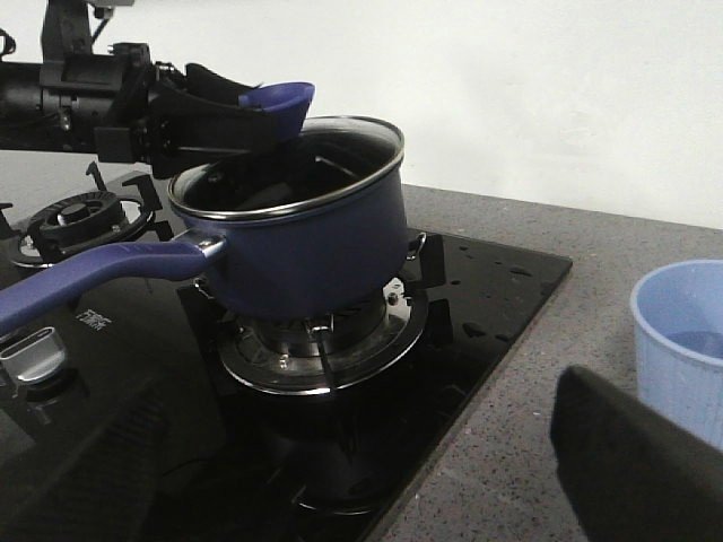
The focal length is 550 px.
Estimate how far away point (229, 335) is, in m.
0.47
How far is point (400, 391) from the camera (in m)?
0.39
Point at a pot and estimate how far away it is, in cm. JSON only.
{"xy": [297, 234], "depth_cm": 32.8}
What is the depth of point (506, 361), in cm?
40.0
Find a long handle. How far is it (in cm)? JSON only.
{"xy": [176, 260], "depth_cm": 31.8}
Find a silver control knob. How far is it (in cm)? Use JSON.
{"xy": [36, 358], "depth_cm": 44.3}
